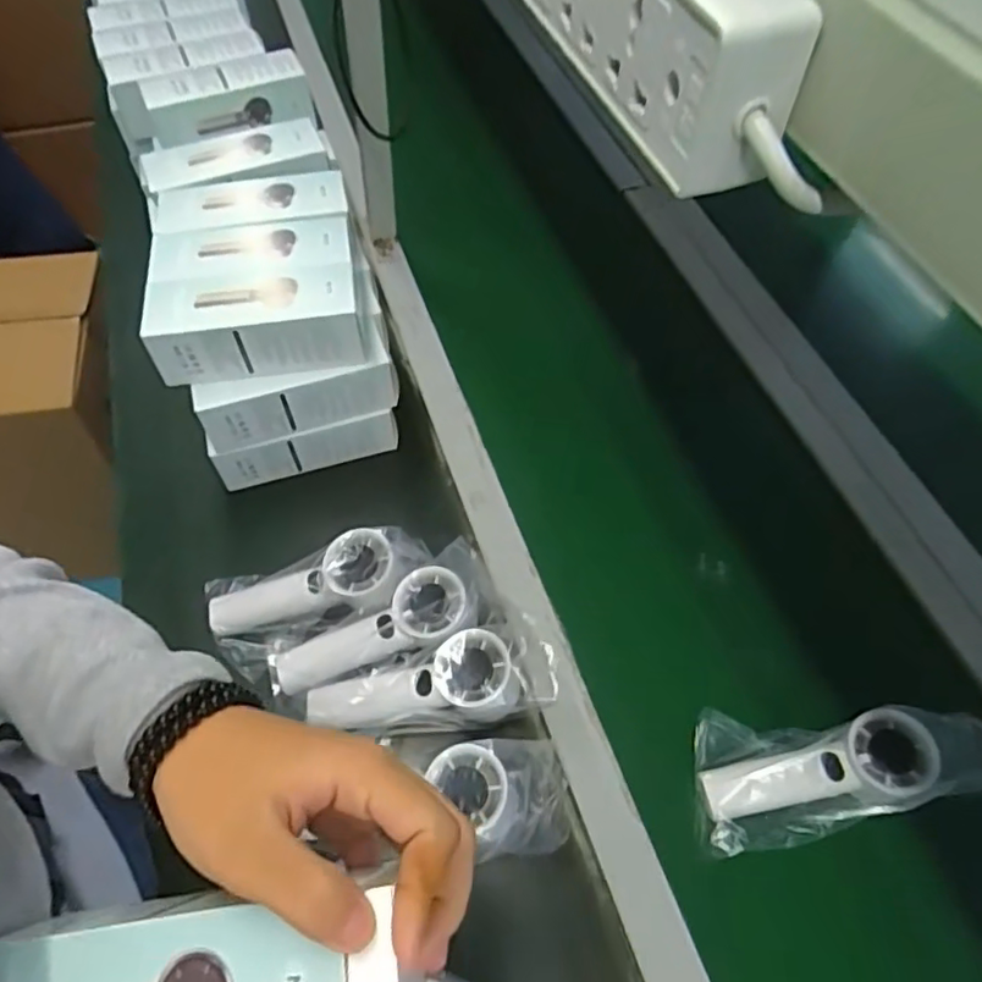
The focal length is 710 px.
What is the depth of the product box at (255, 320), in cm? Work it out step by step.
Edge pixels: (142, 341), (370, 316)
Actual span: about 18.7 cm
Span in pixels = sqrt((370 - 142)^2 + (341 - 316)^2) = 229 px
Distance = focal length * actual span / span in pixels = 710 * 18.7 / 229 = 58.0 cm
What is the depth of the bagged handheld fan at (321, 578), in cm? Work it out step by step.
Edge pixels: (218, 638), (418, 540)
Actual span: about 18.2 cm
Span in pixels = sqrt((418 - 218)^2 + (638 - 540)^2) = 223 px
Distance = focal length * actual span / span in pixels = 710 * 18.2 / 223 = 57.9 cm
